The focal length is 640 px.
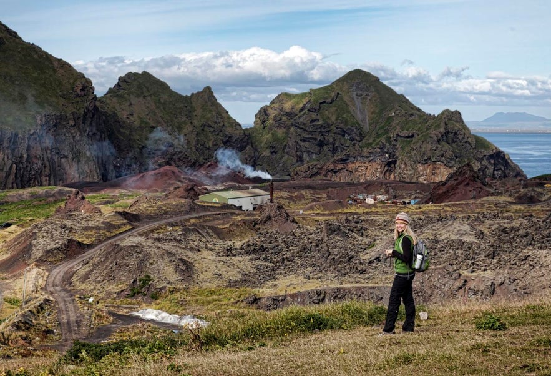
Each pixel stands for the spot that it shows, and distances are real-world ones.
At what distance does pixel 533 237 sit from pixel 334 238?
70.1ft

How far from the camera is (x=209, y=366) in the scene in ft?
47.0

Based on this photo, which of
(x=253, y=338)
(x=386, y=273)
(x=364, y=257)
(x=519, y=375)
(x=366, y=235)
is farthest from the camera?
(x=366, y=235)

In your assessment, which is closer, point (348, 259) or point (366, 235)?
point (348, 259)

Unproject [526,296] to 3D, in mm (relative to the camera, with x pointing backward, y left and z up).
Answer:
(-41531, -16334, -7072)

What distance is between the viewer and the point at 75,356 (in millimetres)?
17984

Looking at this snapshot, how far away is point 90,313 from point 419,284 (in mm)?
24817

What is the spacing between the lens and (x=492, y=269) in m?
51.5

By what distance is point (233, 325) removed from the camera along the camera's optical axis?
62.0 ft

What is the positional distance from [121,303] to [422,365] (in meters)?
44.6

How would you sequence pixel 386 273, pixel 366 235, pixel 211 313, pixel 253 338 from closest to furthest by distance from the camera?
pixel 253 338, pixel 211 313, pixel 386 273, pixel 366 235

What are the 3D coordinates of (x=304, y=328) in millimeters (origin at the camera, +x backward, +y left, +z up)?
(-18766, -861, -4130)

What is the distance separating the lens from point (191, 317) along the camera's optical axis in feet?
151

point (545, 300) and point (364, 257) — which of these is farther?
point (364, 257)

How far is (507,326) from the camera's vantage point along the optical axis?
16.3 metres

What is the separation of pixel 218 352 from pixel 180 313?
33875 millimetres

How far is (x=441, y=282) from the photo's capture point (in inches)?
1842

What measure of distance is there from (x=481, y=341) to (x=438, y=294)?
33.0m

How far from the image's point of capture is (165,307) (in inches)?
2041

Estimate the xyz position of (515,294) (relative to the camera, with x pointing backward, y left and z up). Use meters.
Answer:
(-43.59, -16.38, -7.25)

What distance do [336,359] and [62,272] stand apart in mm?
55263

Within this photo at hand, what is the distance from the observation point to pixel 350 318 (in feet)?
63.9
